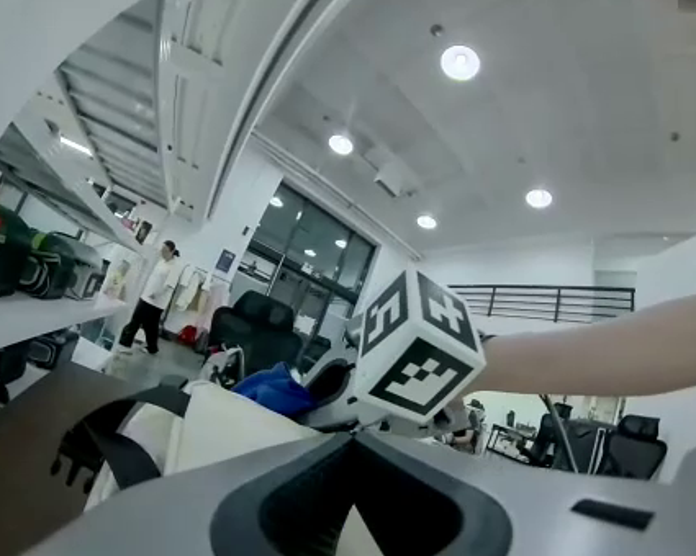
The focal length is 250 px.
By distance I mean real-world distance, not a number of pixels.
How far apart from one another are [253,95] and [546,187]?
5.839 metres

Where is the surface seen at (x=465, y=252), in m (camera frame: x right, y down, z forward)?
(3.322, -0.776, 6.634)

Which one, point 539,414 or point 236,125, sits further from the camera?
point 539,414

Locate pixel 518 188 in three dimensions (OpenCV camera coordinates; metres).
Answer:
(3.883, -2.160, 4.969)

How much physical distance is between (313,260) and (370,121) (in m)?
3.590

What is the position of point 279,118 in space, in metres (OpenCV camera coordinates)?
(-1.673, -3.990, 5.584)

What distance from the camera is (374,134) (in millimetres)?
5370

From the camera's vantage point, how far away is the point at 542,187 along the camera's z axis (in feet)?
15.017

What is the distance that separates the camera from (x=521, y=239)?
5.562 meters

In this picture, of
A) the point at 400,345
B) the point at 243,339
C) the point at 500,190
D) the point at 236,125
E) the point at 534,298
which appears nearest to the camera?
the point at 400,345

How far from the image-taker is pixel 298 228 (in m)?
6.266

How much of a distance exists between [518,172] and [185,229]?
279.74 inches

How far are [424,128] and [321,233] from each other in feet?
11.638

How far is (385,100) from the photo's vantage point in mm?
4570

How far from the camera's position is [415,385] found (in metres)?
0.137

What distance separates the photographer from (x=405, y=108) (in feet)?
15.028

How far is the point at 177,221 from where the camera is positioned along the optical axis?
4.476 metres

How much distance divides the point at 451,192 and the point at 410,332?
265.90 inches

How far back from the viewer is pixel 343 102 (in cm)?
485.7

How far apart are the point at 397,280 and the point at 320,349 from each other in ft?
14.801

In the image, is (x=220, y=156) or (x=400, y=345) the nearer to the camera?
(x=400, y=345)

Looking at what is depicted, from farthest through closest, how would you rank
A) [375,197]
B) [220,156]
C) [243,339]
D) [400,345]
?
[375,197] → [220,156] → [243,339] → [400,345]

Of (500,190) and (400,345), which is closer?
(400,345)
